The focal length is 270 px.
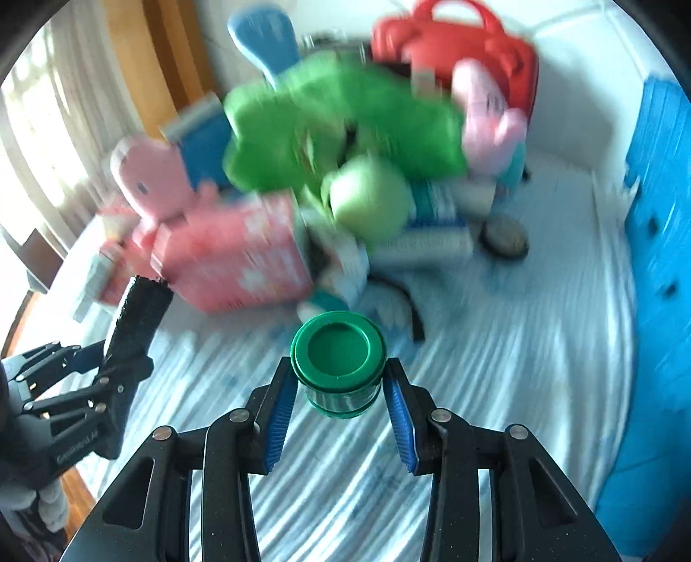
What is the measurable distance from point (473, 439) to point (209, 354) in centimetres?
22.2

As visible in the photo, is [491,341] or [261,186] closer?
[491,341]

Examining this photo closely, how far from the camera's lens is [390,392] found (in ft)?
0.329

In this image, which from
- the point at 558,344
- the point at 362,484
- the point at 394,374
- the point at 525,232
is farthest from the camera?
the point at 525,232

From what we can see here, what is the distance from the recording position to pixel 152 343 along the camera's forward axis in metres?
0.226

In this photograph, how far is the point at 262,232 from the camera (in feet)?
0.617

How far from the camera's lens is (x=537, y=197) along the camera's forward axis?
297 millimetres

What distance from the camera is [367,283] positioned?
0.242 metres

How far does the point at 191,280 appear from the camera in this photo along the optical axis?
0.692 feet

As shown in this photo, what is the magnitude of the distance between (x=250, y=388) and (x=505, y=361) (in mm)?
211

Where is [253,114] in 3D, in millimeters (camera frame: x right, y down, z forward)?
(-75, -155, 183)

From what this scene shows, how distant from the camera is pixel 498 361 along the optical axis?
0.616 ft

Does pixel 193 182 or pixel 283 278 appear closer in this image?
pixel 283 278

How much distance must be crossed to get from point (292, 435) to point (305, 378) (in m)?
0.106

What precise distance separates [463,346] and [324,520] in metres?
0.173

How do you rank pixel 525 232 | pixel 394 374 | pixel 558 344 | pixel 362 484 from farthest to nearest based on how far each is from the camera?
1. pixel 525 232
2. pixel 558 344
3. pixel 362 484
4. pixel 394 374

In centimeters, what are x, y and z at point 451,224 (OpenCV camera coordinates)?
(10.9, -7.0, 24.0)

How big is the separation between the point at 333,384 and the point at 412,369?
0.375 ft

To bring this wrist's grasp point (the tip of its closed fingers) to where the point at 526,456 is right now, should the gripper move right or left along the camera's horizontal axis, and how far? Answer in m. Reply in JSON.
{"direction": "right", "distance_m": 0.050}

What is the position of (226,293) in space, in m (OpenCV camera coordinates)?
(-0.104, -0.002, 0.228)

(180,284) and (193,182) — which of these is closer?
(180,284)

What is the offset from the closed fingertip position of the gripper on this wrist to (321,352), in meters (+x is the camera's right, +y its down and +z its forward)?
(-0.009, -0.012, -0.020)

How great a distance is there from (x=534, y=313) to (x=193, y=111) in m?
0.432

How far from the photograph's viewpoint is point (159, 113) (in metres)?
0.672

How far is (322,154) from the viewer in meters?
0.212

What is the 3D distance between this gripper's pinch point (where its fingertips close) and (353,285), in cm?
10.0

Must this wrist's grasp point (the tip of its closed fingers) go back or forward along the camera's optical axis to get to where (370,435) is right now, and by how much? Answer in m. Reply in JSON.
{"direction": "forward", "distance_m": 0.042}
